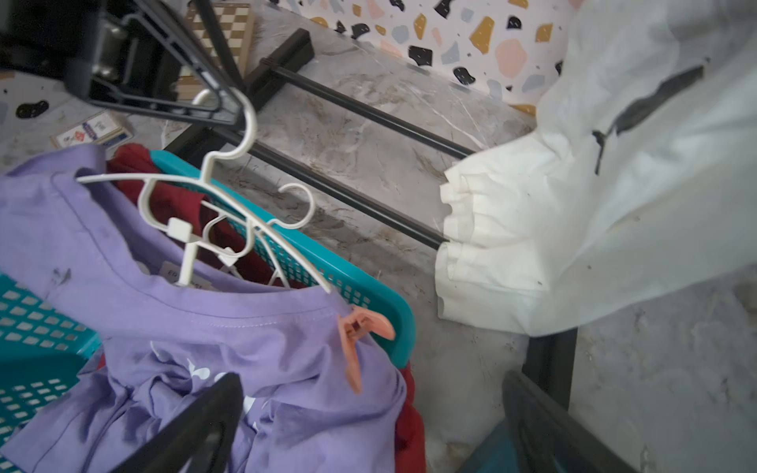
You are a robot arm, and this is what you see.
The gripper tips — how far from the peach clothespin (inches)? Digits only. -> 3.6
